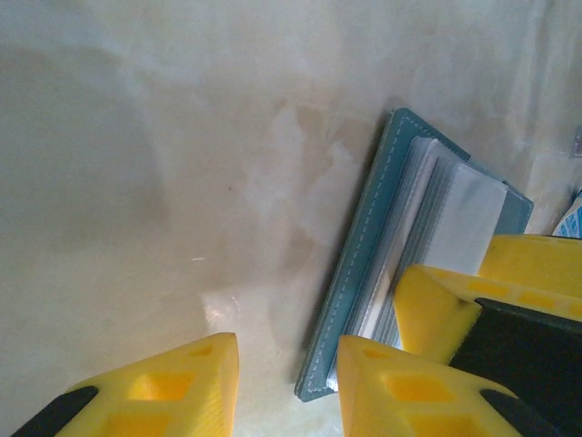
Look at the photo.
Question: What is the Euclidean distance between the spot at pixel (x=501, y=292) and the spot at pixel (x=546, y=408), in cm? Tell me briefly.
Answer: Approximately 2.9 cm.

Question: What is the Euclidean distance between the spot at pixel (x=135, y=167) and the spot at pixel (x=449, y=170), in cm? Tell me briefly.
Answer: Approximately 10.1 cm.

Question: What is the Euclidean distance between the spot at pixel (x=552, y=76) and the spot at pixel (x=209, y=360), in cm? Tell me briefly.
Answer: Approximately 22.3 cm.

Question: Say which is nearer to the lens: the spot at pixel (x=23, y=31) or the spot at pixel (x=552, y=76). Answer in a sentence.
Answer: That would be the spot at pixel (x=23, y=31).

Question: depth from camera for the spot at pixel (x=546, y=408)
(Unit: cm) Tell me briefly.
Answer: Depth: 7.8 cm.

Question: Report the depth value at the spot at pixel (x=209, y=360). (Unit: cm) Tell me briefly.
Answer: 7.5 cm, roughly.

Question: What's the camera's distance to the spot at pixel (x=501, y=292), in cm? Tell me briefly.
Answer: 9.8 cm.

Question: How far away from the viewer does the spot at pixel (x=135, y=167) sit, in cm? Answer in a sentence.
Answer: It's about 7.4 cm away.

